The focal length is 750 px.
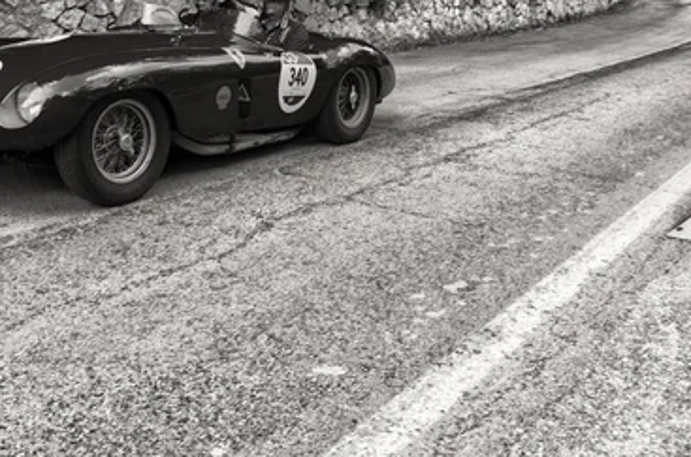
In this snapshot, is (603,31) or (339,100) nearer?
(339,100)

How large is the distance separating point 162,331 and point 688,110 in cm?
659

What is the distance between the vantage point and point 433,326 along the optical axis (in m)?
2.87

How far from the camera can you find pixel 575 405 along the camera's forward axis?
7.90 ft

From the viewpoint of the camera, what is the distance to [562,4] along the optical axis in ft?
70.7

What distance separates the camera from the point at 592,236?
3.96 meters

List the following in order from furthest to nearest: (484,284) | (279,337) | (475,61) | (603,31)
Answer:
(603,31) > (475,61) > (484,284) > (279,337)

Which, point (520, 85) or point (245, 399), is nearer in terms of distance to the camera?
point (245, 399)

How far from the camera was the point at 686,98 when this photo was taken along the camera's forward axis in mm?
8338

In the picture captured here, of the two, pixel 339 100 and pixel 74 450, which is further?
pixel 339 100

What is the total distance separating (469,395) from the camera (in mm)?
2416

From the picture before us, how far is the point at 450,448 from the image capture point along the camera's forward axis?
216 centimetres

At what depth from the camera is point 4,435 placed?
2066 millimetres

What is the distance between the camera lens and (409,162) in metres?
5.33

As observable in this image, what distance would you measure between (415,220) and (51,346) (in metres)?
2.12

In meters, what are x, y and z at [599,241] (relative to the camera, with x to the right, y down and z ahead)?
(1.28, 0.06, 3.88)

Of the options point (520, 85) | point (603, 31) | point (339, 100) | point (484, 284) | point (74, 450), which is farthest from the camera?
point (603, 31)

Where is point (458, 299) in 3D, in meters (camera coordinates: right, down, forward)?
(0.46, 0.29, 3.11)

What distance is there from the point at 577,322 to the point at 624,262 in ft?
2.67

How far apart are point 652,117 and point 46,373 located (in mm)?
6350

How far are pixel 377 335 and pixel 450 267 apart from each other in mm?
800

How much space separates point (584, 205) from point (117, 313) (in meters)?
2.84

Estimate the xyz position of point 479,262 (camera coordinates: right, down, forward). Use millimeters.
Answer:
(619, 155, 3536)
